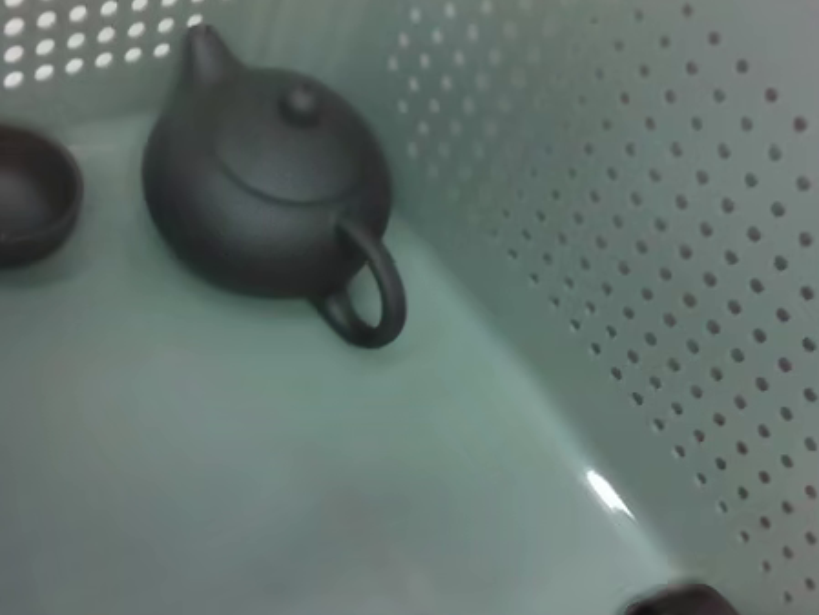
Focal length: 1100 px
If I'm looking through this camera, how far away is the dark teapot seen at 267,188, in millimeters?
330 millimeters
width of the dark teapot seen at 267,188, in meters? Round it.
0.08 meters
